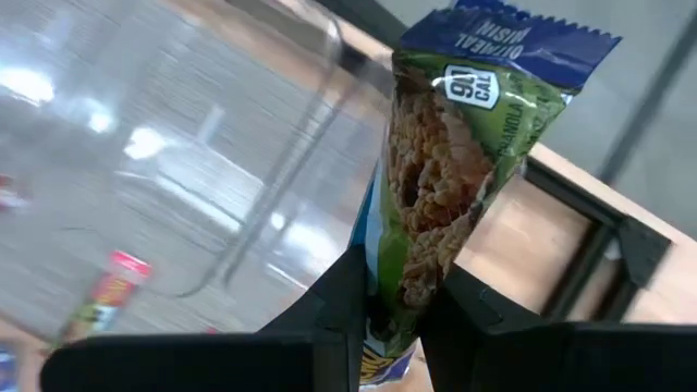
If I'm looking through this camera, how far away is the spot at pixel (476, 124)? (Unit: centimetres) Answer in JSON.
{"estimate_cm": 6}

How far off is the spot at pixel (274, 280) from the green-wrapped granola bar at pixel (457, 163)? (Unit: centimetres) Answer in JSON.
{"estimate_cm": 34}

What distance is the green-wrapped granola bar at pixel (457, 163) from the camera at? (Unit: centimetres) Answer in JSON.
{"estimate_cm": 6}

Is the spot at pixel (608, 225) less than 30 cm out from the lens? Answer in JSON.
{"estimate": false}

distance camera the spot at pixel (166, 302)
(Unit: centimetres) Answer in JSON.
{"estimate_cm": 37}

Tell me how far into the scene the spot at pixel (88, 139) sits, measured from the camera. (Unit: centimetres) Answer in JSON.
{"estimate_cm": 36}

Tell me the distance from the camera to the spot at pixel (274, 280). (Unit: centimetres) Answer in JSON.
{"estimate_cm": 37}

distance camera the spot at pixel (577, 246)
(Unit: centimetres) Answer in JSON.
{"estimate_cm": 40}

